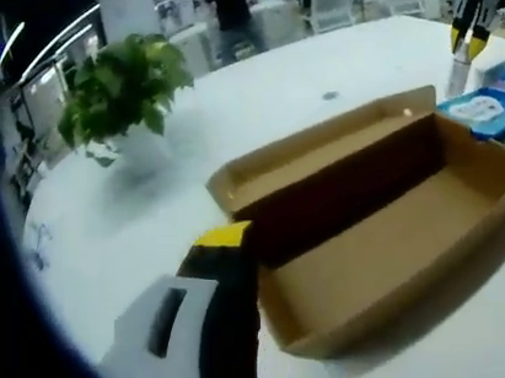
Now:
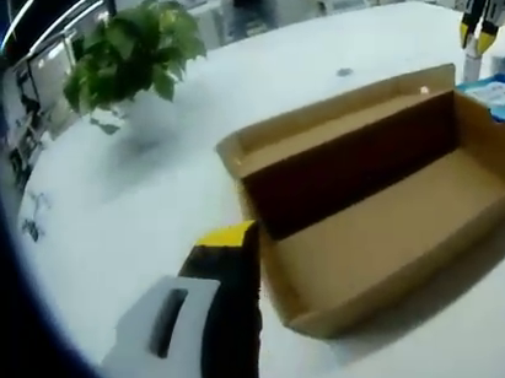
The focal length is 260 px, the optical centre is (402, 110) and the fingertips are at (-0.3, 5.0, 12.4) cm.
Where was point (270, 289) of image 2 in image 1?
[266, 315]
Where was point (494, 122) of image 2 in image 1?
[477, 141]
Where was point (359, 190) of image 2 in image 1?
[349, 216]
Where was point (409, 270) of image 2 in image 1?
[405, 288]
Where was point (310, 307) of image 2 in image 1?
[307, 330]
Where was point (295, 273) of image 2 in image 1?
[291, 297]
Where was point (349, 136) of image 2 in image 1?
[337, 164]
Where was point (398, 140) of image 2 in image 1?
[383, 166]
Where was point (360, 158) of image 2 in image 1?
[347, 186]
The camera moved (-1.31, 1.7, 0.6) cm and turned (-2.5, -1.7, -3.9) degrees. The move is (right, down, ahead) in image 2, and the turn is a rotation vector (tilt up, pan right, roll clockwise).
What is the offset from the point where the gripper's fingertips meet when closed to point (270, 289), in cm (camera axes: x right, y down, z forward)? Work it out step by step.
Same point in image 1: (266, 315)
Lens distortion: too large to triangulate
Depth ≈ 12.9 cm
Right of the camera ≈ -9.0 cm
Down from the camera ≈ 12.3 cm
Offset = (right, down, depth) − fingertips = (-9.0, 12.3, 12.9) − (-0.3, 5.0, 12.4) = (-8.7, 7.3, 0.5) cm
Between the fingers? no
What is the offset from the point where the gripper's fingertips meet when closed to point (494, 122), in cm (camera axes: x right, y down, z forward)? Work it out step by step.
Same point in image 1: (477, 141)
Lens distortion: too large to triangulate
Depth ≈ 30.2 cm
Right of the camera ≈ 11.1 cm
Down from the camera ≈ 1.4 cm
Offset = (right, down, depth) − fingertips = (11.1, 1.4, 30.2) − (-0.3, 5.0, 12.4) = (11.4, -3.6, 17.8) cm
Between the fingers? no
